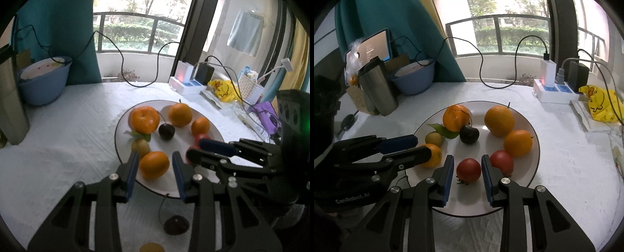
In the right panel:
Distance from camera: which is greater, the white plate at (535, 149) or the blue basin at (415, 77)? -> blue basin
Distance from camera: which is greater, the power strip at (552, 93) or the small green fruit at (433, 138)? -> power strip
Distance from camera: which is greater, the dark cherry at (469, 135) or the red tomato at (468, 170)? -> dark cherry
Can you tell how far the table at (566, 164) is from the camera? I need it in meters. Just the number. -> 0.115
